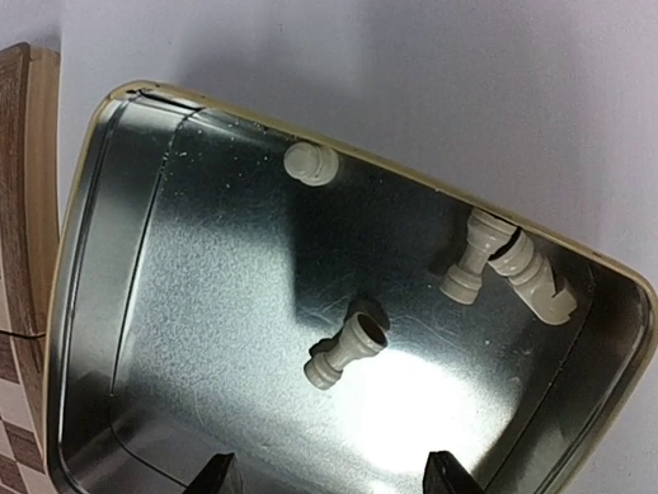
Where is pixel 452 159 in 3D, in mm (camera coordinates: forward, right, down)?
(155, 46, -32)

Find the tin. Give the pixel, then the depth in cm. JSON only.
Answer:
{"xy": [104, 327], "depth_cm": 17.3}

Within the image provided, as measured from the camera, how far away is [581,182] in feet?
0.479

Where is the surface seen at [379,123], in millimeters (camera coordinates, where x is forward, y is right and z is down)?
(158, 19, -46)

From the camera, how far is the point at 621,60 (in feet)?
0.444

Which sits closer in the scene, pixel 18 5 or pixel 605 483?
pixel 605 483

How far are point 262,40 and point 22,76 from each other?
0.388 feet

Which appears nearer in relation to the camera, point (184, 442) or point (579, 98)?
point (579, 98)

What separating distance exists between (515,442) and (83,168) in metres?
0.194

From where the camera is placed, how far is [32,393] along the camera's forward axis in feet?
0.602

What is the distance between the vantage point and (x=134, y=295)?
18.8cm

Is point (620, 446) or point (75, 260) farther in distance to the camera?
point (620, 446)

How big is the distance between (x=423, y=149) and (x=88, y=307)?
14.2 centimetres

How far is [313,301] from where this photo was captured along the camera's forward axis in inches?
6.73

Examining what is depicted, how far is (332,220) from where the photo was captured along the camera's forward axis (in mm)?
165

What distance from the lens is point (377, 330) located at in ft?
0.529

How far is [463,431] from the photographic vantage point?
16.5 centimetres

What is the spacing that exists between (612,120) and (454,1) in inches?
3.02
